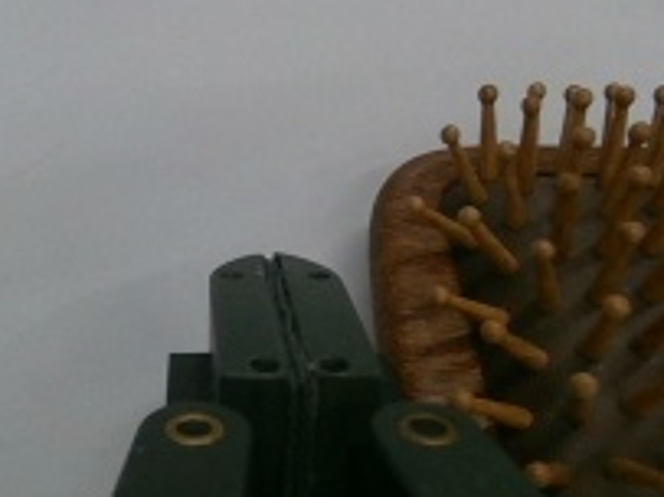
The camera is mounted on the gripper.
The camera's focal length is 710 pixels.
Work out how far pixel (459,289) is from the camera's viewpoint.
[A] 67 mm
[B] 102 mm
[B]
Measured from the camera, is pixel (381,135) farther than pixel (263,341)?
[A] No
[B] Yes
[B]
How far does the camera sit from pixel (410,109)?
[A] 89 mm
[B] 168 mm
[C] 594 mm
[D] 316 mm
[B]
